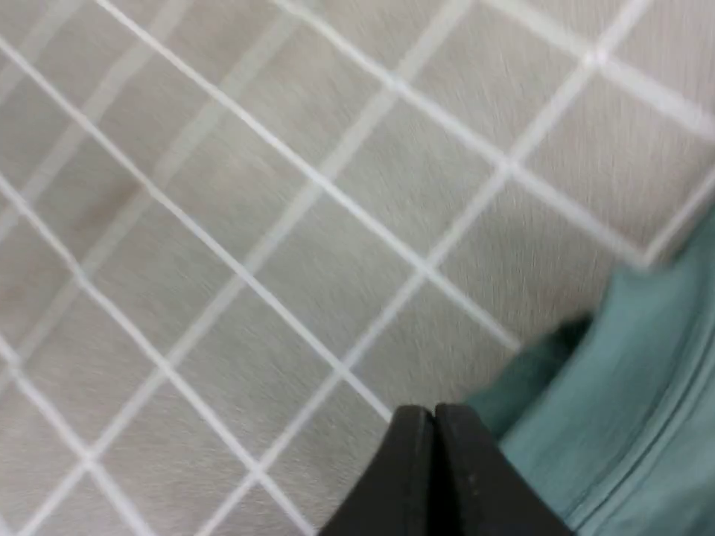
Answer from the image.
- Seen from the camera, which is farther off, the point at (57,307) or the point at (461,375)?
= point at (57,307)
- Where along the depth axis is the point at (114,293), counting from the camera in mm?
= 268
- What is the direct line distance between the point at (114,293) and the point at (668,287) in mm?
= 199
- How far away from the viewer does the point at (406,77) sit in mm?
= 249
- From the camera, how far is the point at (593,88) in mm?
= 222
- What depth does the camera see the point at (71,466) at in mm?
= 252
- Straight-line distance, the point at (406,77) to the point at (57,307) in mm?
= 162
